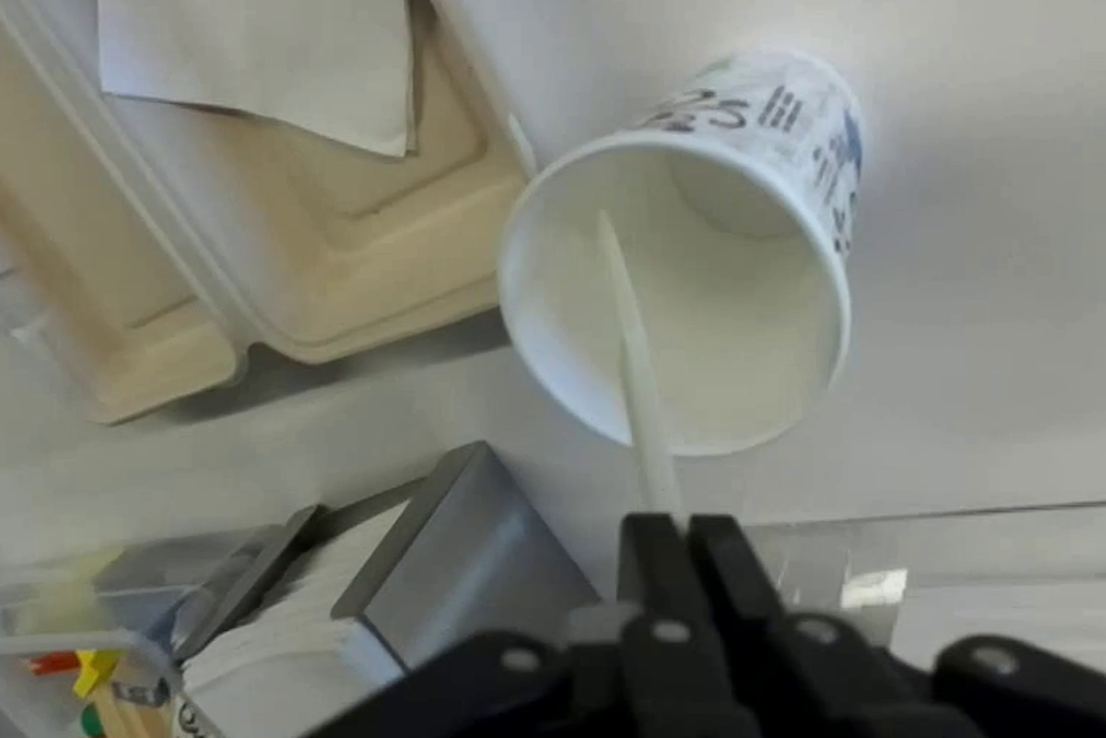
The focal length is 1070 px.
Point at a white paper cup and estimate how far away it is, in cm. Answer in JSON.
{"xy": [757, 268], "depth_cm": 29.6}
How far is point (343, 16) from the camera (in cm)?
37.0
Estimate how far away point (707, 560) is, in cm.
15.3
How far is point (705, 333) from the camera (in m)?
0.299
